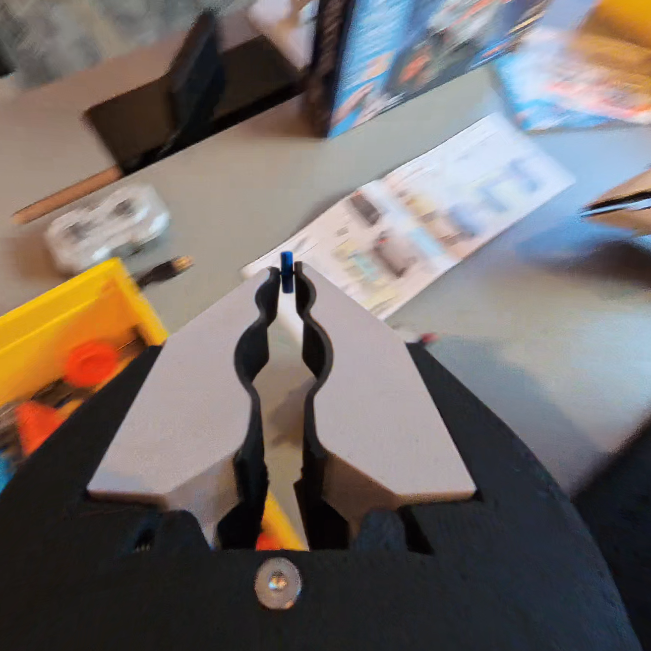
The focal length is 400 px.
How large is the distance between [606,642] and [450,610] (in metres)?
0.019

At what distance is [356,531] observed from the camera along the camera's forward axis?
0.257 feet

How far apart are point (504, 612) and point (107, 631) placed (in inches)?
1.84

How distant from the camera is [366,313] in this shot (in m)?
0.108

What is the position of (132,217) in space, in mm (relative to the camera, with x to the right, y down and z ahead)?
(-184, -103, 357)

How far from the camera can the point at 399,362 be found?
0.093 metres

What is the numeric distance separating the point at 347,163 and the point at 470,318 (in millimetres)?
217

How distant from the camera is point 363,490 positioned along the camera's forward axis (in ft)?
0.225

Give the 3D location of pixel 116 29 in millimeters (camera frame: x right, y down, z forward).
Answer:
(-823, -1168, 1440)

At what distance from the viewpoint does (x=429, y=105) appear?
495 mm

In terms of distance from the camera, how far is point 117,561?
52 millimetres

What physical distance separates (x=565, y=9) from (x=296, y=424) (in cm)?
69.7

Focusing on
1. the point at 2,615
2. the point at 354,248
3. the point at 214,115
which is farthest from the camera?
the point at 214,115

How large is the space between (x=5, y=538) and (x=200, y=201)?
0.402 m

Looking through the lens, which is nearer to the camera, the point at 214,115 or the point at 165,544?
the point at 165,544

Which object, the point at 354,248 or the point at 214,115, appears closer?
the point at 354,248

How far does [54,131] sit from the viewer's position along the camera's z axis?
1.380 ft

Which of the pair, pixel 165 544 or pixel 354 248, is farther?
pixel 354 248

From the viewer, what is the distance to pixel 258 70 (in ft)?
1.594

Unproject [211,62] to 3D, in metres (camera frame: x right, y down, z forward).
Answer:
(-0.137, -0.314, 0.449)

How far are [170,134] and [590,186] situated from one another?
48.5 cm

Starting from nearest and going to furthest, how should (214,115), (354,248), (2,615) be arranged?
(2,615) → (354,248) → (214,115)

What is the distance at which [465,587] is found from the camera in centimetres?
5.3
